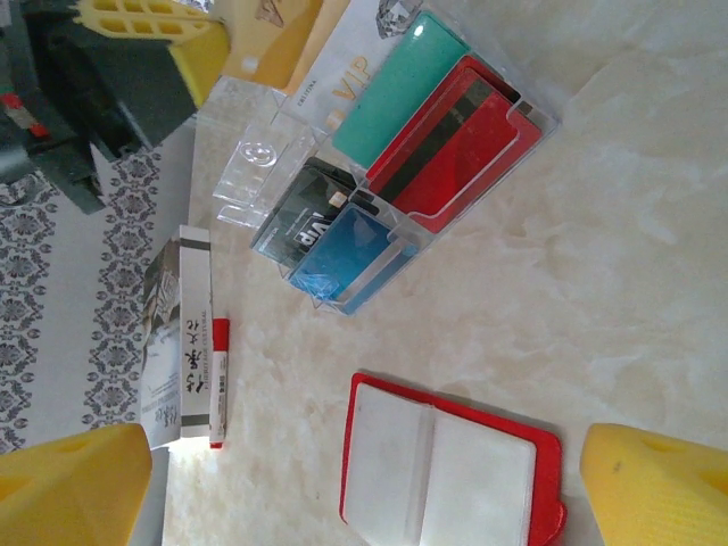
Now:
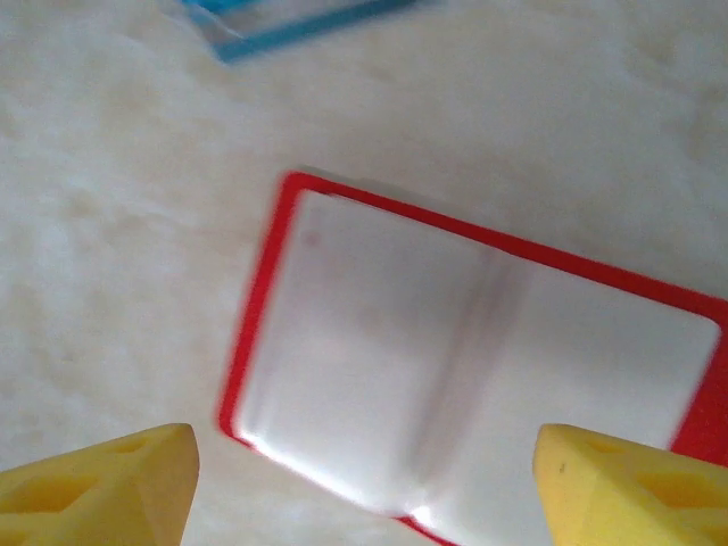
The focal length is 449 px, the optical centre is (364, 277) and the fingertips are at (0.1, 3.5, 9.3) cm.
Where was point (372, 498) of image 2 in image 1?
out of view
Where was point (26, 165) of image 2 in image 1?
[288, 393]
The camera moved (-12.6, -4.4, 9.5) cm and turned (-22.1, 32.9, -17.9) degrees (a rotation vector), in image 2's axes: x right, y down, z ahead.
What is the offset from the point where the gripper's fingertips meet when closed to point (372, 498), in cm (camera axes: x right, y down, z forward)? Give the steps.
Match in image 1: out of view, so can't triangulate
Estimated depth ≈ 15.3 cm
Right of the camera = (x - centre x) * depth / focal length = (372 - 364) * 15.3 / 449 = 0.3 cm
Down from the camera = (y - centre y) * depth / focal length = (498 - 277) * 15.3 / 449 = 7.5 cm
From the fingertips = (right, down, depth) - fingertips = (0.3, 7.5, 15.3) - (0.1, 3.5, 9.3) = (0.2, 4.0, 6.0) cm
Would the fingertips close on that exact spot? no
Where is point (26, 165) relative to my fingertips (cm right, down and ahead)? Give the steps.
Match in image 1: (288, 393)
Lens distortion: small
Corrected for the turn = (288, 393) rotated by (22.1, -32.9, 17.9) degrees = (-58, 134)
Parallax in x = -58 - 26 = -84 px
Pixels from centre = -58 - 364 = -422 px
Depth = (focal length * move right - pixels from centre * move ahead) / parallax = (449 * (-12.6) - (-422) * 9.5) / (-84) = (-5657.4 - (-4009)) / (-84) = -1648.4 / (-84) = 19.6 cm
Right of the camera ≈ -15.0 cm
Down from the camera ≈ -5.0 cm
From the fingertips = (right, down, depth) - fingertips = (-15.0, -5.0, 19.6) - (0.1, 3.5, 9.3) = (-15.1, -8.5, 10.3) cm
Would the fingertips close on that exact spot? no
